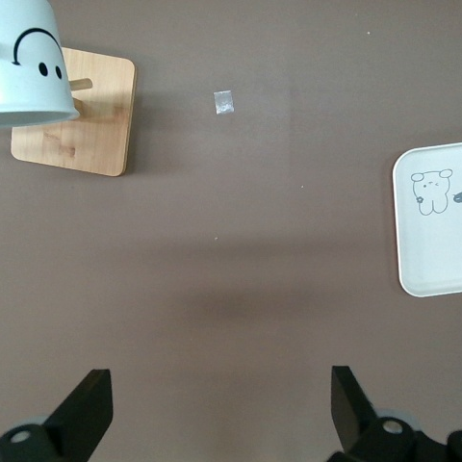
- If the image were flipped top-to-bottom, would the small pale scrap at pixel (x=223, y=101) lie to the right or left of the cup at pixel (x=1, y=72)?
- right
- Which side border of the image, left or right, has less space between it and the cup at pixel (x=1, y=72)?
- left
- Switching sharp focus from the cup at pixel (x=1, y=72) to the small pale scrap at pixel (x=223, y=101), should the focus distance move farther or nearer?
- farther
